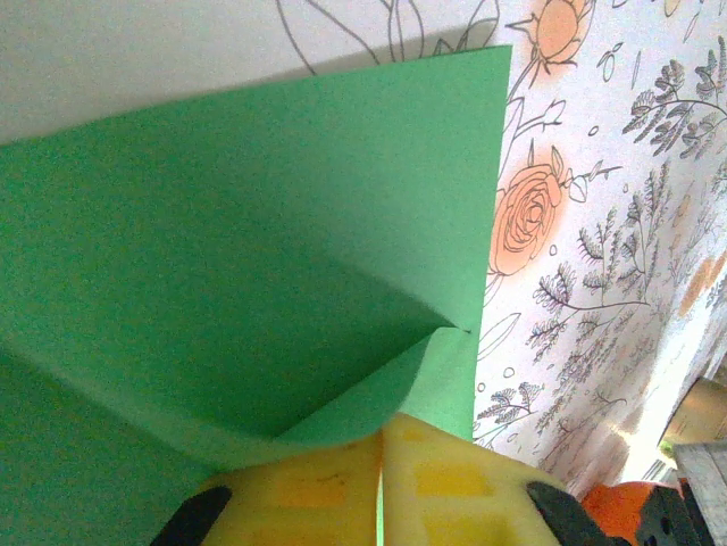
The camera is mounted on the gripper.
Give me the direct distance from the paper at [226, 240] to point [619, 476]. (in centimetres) 41.2 centimetres
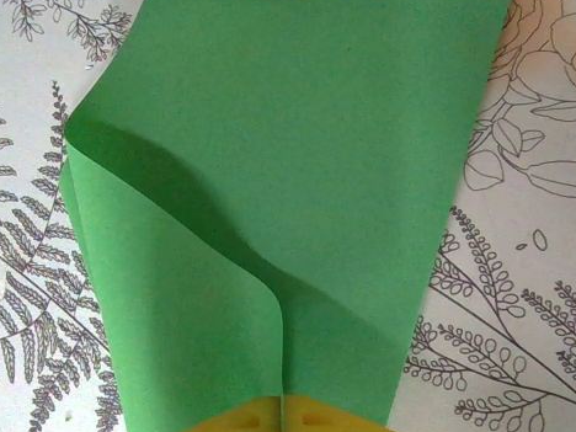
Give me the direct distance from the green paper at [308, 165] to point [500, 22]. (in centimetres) 5.6 centimetres
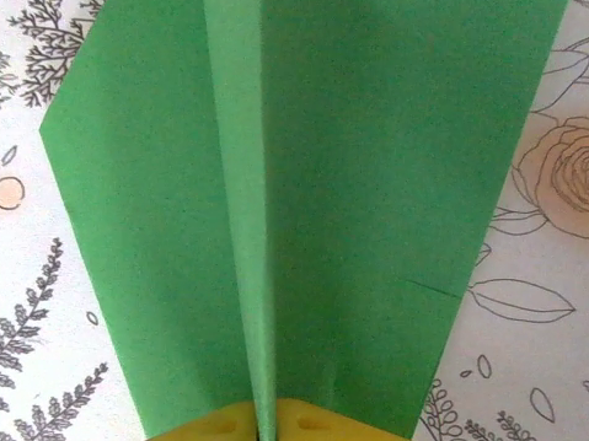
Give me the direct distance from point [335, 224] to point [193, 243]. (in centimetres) 2.9 centimetres
